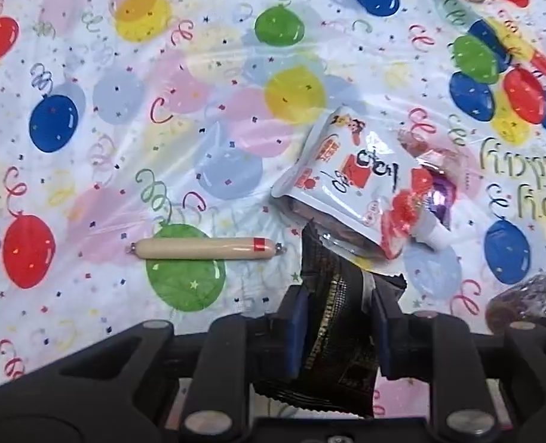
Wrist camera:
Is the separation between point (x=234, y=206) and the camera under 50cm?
Yes.
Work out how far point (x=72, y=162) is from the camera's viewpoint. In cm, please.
It's roughly 26.7cm from the lens.
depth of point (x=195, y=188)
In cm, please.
It's roughly 27.1cm from the lens.
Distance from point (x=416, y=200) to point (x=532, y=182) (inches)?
4.4in or so.
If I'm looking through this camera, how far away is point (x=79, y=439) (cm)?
Maybe 5.6cm.
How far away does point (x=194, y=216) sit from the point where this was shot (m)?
It's about 0.265m away.
